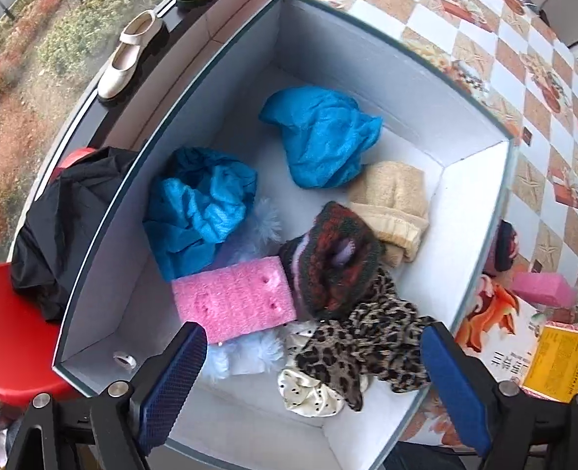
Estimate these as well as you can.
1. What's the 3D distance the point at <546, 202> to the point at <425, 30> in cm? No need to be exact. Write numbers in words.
twenty-seven centimetres
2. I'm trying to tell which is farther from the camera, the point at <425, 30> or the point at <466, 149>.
the point at <425, 30>
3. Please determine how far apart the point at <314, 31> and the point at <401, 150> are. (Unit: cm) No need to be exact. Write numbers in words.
fourteen centimetres
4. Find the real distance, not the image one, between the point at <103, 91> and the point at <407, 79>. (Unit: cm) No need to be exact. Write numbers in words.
sixty-seven centimetres
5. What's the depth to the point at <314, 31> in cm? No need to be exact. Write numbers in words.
nineteen centimetres
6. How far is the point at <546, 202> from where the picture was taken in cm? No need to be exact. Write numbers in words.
twenty-nine centimetres
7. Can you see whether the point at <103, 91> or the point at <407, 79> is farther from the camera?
the point at <103, 91>
